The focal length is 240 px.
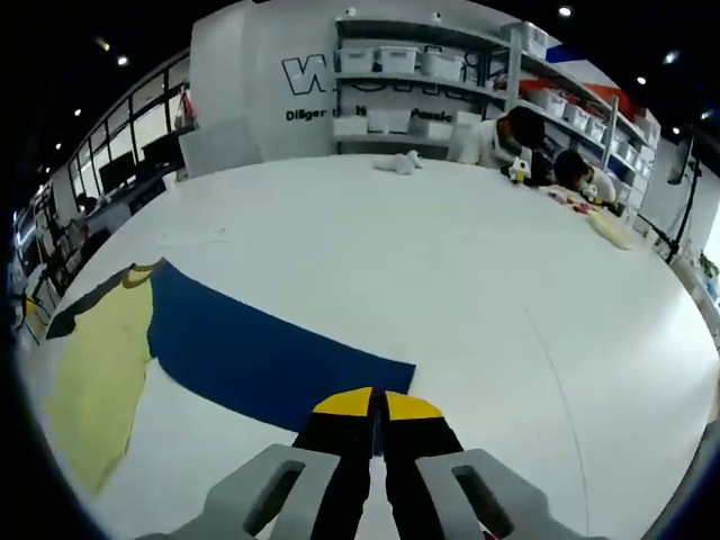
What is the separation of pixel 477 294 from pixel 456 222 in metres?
0.194

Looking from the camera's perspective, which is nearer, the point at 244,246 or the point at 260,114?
the point at 244,246

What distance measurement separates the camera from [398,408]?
0.290 feet

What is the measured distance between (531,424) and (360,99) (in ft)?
8.579

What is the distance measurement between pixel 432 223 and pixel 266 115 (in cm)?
253.8

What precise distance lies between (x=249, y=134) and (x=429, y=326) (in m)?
1.434

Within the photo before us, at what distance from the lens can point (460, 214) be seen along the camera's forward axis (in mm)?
450

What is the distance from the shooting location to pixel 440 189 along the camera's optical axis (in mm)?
559

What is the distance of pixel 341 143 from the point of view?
2142mm

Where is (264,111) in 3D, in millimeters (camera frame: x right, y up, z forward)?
(-1137, 1789, 1859)

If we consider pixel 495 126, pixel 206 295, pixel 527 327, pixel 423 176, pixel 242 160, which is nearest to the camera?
pixel 527 327

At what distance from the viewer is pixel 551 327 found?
0.764ft

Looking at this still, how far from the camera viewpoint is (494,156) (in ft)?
3.356

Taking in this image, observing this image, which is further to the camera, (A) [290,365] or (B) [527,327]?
(B) [527,327]

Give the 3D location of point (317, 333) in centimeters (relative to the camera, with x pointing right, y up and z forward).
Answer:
(-5.5, -5.4, 23.3)

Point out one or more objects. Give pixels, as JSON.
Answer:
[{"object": "shelves", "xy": [428, 68]}]

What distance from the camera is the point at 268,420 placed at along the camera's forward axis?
0.526 ft

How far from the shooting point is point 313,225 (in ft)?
1.311
